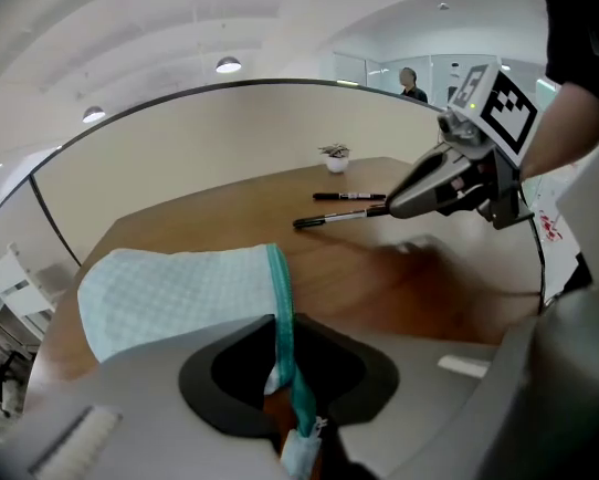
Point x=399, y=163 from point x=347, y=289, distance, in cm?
62

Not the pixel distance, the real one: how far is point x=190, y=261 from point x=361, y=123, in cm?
67

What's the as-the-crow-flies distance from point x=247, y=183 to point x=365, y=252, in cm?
36

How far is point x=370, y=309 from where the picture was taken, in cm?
14

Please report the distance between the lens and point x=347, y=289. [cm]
16

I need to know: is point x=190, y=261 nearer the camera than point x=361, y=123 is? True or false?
true

